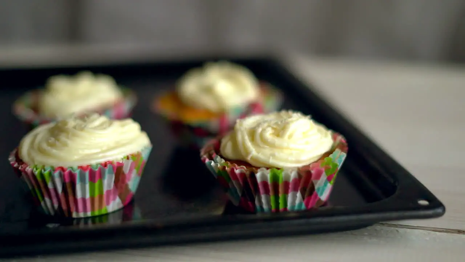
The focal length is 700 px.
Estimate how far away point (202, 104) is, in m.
0.452
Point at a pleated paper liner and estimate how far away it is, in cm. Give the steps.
Location: (276, 180)
Opposite edges: (217, 180), (335, 179)
Span in pixels = √((335 − 217)² + (180 − 179)²) = 118 px
Physical span ≈ 5.6 cm
Distance = focal length × physical span / span in pixels = 700 × 5.6 / 118 = 33.2 cm
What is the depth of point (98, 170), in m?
0.334
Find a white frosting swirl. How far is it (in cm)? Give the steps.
Location: (81, 142)
Opposite edges: (18, 148), (146, 134)
Span in pixels = √((146 − 18)² + (148 − 134)²) = 129 px
Physical span ≈ 6.3 cm
Distance = focal length × physical span / span in pixels = 700 × 6.3 / 129 = 34.2 cm
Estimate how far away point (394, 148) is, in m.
0.419
